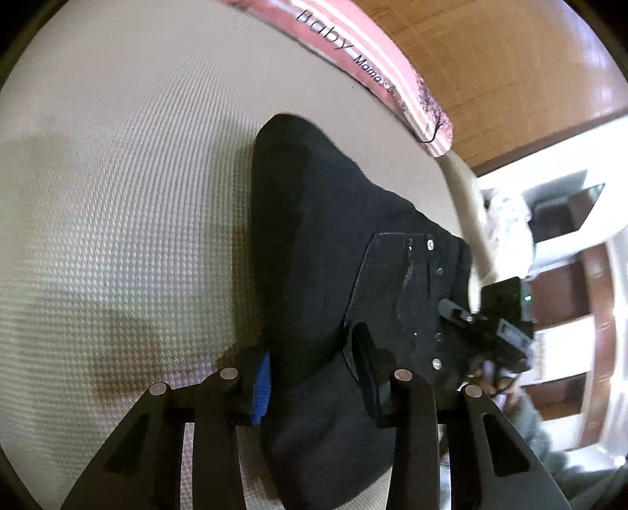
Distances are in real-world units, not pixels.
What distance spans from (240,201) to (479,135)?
0.819 meters

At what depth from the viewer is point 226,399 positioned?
0.215 ft

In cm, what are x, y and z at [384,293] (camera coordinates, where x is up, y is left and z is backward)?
(-1.9, -4.6, -15.7)

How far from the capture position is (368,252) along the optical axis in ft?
0.486

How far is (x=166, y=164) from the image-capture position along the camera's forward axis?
106 mm

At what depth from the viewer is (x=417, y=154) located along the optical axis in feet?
1.448

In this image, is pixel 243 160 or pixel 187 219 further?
pixel 243 160

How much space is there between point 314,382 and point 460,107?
77.0 cm

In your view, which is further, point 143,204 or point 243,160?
point 243,160

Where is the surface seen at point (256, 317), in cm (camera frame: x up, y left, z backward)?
(-2.9, 3.3, -12.8)

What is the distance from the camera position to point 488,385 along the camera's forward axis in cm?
21.4

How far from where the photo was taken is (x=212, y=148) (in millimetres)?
128

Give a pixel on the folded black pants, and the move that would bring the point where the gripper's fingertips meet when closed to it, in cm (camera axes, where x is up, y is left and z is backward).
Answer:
[334,251], offset (4.2, -1.0, 0.5)

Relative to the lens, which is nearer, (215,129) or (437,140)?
(215,129)

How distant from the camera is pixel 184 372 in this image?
9.4 centimetres

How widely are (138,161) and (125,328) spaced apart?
0.085 m

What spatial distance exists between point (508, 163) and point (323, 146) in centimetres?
88.3

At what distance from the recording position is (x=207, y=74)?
5.17 inches

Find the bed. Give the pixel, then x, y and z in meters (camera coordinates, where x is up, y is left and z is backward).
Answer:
(118,196), at (0.034, 0.097, -0.085)
